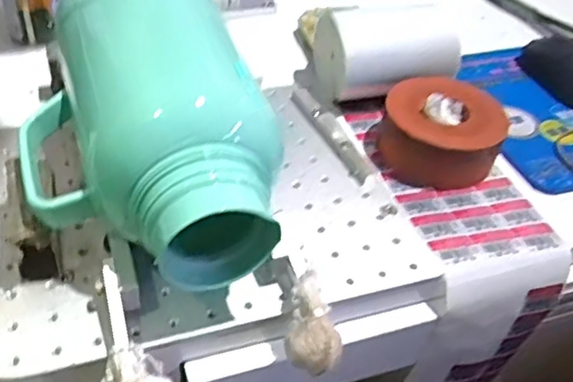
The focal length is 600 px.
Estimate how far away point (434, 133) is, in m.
0.48
